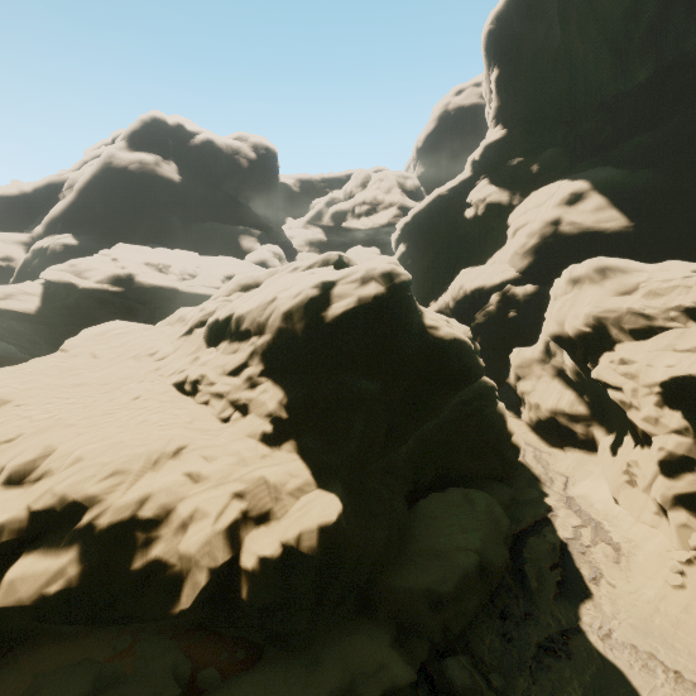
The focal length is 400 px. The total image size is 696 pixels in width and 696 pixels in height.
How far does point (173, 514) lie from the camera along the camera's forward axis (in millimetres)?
9315

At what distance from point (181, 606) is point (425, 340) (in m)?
9.73

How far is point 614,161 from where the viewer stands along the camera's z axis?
116 ft

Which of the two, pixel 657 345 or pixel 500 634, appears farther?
pixel 657 345

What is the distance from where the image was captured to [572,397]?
25676mm

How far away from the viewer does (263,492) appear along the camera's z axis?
10173mm

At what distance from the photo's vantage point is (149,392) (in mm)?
14261

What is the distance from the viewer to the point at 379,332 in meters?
12.4

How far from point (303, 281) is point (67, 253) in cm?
6690

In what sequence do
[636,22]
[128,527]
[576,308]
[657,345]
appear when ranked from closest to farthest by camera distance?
1. [128,527]
2. [657,345]
3. [576,308]
4. [636,22]

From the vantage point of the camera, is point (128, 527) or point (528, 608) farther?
point (528, 608)

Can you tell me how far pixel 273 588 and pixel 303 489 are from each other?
2.40 meters

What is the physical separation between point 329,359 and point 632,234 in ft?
90.1

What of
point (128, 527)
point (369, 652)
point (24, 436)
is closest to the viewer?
point (128, 527)

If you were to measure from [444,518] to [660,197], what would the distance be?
95.7ft

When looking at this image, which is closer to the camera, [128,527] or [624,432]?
[128,527]

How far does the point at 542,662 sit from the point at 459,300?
96.1ft

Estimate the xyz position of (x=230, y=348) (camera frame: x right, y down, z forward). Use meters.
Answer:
(-4.50, 0.03, 15.16)

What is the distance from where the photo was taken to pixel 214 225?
79.5 meters

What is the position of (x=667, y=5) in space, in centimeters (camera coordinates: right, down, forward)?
(2423, -2599, 3355)

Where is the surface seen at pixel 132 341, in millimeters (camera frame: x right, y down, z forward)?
(-11202, -298, 20356)

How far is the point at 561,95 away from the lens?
40.2 m

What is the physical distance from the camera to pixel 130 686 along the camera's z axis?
29.2 feet
